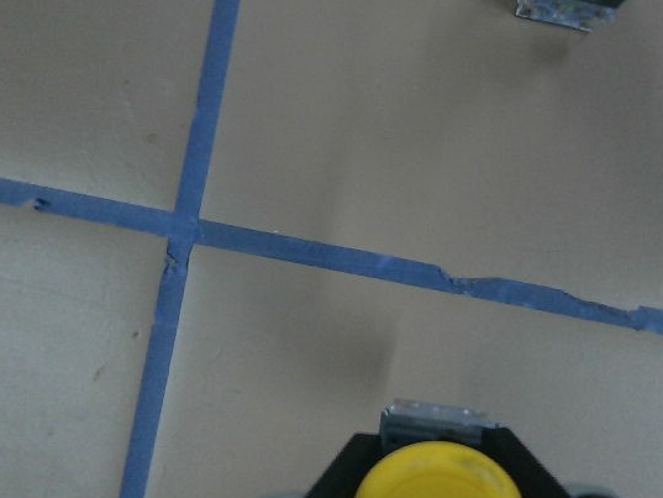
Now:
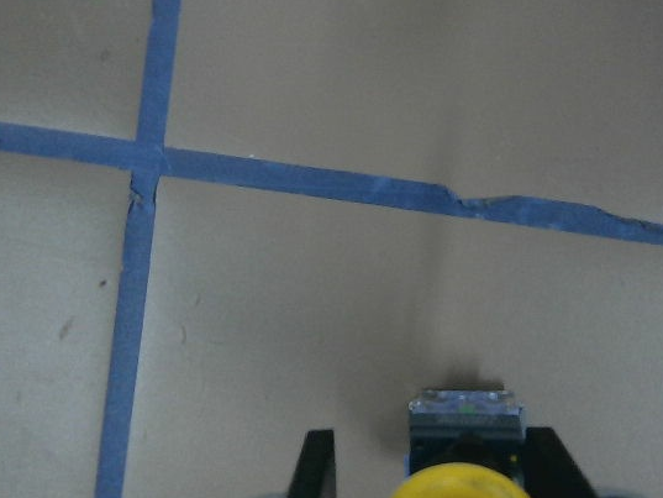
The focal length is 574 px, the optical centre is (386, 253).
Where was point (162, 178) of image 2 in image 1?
[195, 246]
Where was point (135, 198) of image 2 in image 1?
[170, 262]
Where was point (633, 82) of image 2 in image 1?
[597, 190]
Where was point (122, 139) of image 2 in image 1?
[162, 209]
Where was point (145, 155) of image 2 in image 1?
[181, 225]
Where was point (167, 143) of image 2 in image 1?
[201, 216]
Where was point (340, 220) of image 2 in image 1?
[348, 290]
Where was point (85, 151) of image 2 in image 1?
[128, 218]
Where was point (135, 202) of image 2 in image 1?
[169, 265]
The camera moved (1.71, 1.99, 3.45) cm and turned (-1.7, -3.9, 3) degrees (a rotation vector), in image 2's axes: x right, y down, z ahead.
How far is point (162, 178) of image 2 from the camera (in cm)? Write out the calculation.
Match in image 1: (195, 246)
Lens distortion: small
Corrected for the turn = (195, 246) rotated by (1.7, 3.9, -3) degrees = (237, 238)
Parallax in x = 237 - 162 = 75 px
Pixels from centre = 237 - 386 = -149 px
Depth = (focal length * move right - pixels from centre * move ahead) / parallax = (574 * 1.71 - (-149) * 3.45) / 75 = (981.54 - (-514.05)) / 75 = 1495.59 / 75 = 19.9 cm
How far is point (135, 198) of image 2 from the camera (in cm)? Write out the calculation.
Match in image 1: (170, 262)
Lens distortion: small
Corrected for the turn = (170, 262) rotated by (1.7, 3.9, -3) degrees = (214, 255)
Parallax in x = 214 - 135 = 79 px
Pixels from centre = 214 - 386 = -172 px
Depth = (focal length * move right - pixels from centre * move ahead) / parallax = (574 * 1.71 - (-172) * 3.45) / 79 = (981.54 - (-593.4)) / 79 = 1574.94 / 79 = 19.9 cm
